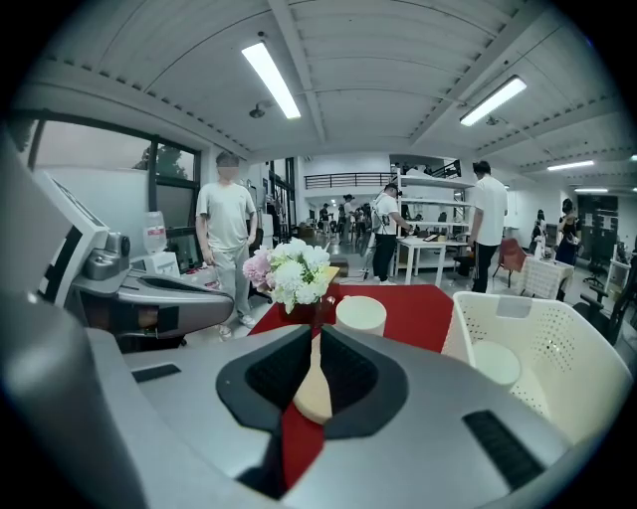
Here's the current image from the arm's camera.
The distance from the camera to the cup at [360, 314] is 225 mm.
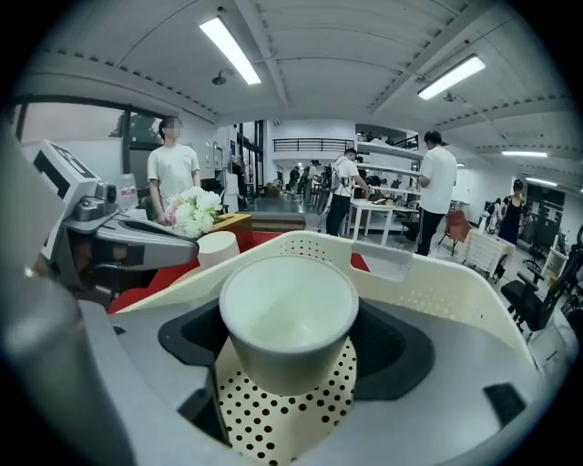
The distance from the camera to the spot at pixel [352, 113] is 2458 mm.
